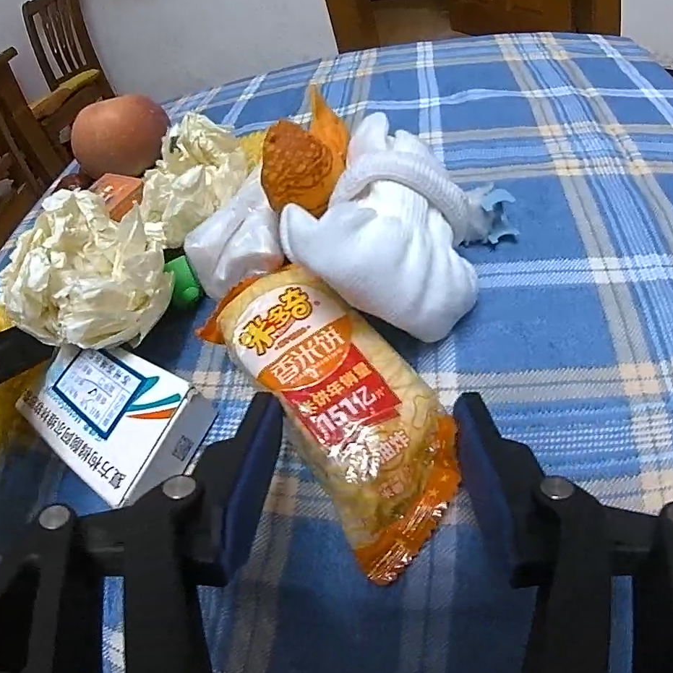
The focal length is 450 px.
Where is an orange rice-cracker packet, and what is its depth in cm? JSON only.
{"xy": [373, 430], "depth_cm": 11.2}
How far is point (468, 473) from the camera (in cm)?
10.2
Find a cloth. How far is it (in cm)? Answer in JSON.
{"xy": [658, 332], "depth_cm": 12.8}
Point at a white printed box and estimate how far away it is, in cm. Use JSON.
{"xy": [112, 414], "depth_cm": 13.1}
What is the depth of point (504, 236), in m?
0.173
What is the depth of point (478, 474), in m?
0.093
